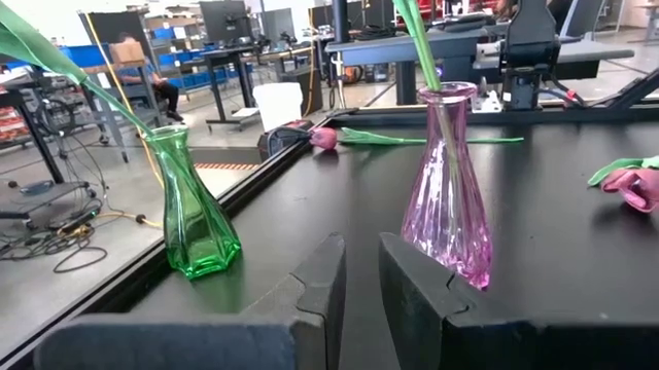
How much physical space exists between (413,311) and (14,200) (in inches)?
136.43

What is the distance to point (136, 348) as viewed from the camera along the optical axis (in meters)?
0.035

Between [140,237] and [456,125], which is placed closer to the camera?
[456,125]

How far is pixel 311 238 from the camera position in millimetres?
336

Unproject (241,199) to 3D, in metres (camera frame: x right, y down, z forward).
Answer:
(-0.115, 0.015, 0.421)

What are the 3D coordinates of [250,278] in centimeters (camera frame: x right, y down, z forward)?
(-7.2, 7.9, 29.3)

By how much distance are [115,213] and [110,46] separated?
1695 millimetres

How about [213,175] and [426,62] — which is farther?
[213,175]

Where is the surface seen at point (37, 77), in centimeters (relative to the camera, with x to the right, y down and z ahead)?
(-205.2, -77.0, 229.7)

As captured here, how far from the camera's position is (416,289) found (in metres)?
0.070

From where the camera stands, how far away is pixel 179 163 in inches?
10.89

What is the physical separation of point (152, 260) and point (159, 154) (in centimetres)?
10.5

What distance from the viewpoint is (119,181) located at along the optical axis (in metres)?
2.994

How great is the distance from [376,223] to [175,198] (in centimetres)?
19.2

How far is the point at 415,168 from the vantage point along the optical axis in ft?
1.515

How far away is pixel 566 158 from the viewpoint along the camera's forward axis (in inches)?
16.82

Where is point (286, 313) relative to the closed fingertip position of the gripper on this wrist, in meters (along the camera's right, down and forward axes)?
(-0.018, 0.003, -0.052)

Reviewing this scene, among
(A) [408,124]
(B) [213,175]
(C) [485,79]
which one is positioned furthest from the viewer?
(B) [213,175]

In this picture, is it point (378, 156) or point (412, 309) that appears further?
point (378, 156)

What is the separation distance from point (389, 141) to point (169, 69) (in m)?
4.960

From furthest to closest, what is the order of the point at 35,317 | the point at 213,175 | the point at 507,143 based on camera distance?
the point at 213,175
the point at 35,317
the point at 507,143

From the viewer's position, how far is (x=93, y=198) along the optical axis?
2613 mm

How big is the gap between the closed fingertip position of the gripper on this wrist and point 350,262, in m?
0.190

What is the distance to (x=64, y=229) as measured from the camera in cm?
221.9

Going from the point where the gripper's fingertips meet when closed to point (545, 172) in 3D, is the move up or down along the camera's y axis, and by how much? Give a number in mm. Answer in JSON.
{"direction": "up", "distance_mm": 39}

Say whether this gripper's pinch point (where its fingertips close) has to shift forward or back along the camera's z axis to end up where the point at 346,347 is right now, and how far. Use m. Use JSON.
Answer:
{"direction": "forward", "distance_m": 0.107}

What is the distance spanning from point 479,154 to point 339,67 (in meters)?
0.711
